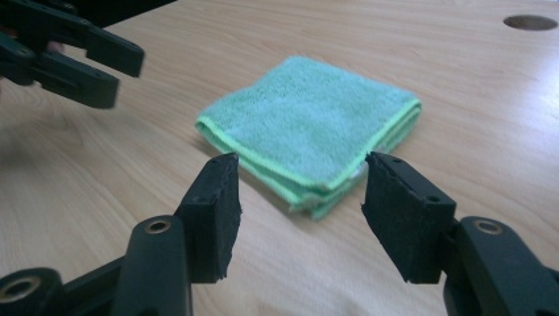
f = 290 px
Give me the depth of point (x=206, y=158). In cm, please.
21.8 centimetres

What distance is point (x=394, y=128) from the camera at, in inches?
7.6 inches

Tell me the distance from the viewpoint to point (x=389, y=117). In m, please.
0.193 metres

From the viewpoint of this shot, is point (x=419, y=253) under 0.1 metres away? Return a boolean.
True

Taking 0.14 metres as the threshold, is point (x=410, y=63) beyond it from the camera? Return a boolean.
True

